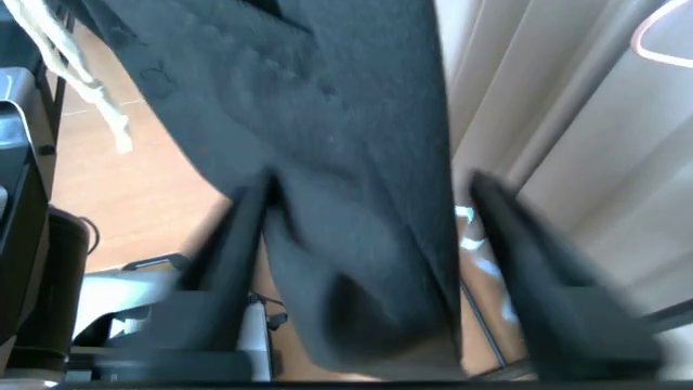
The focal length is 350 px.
Checking: how far is the point at [636, 198] from my camera right now?
60.5 centimetres
Now find how far the point at [21, 372] is from the point at [495, 297].
116.4 centimetres
distance the point at [112, 252] and the point at [636, 198]
141.8 centimetres
How far from the camera would you say the point at [495, 297] is?
114.2 centimetres
Depth of the point at [112, 252] from the viewer?
116.8 centimetres
